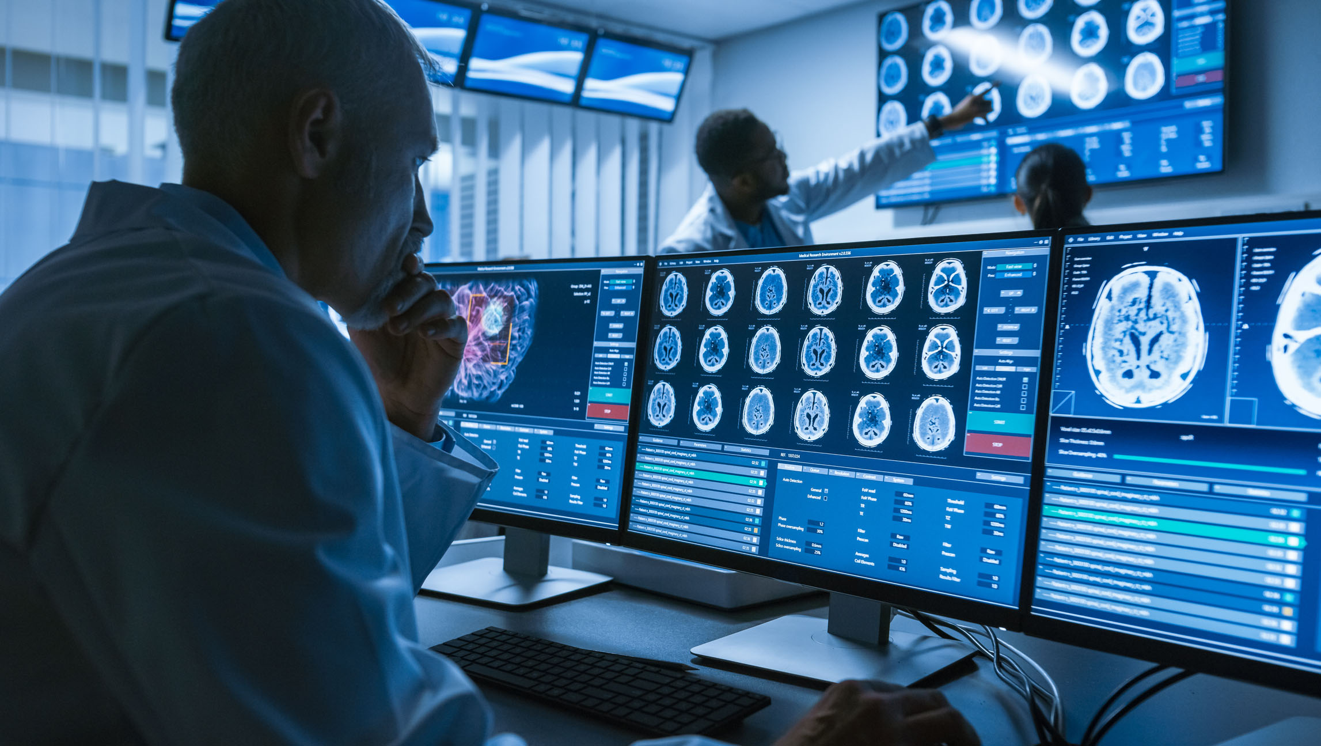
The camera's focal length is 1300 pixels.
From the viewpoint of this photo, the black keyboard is 1.3 m away.
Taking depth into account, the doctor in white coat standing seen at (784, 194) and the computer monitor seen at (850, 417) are 1.8 m apart.
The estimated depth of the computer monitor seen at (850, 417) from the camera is 1.3 m.
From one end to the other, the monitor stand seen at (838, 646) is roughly 0.3 m.
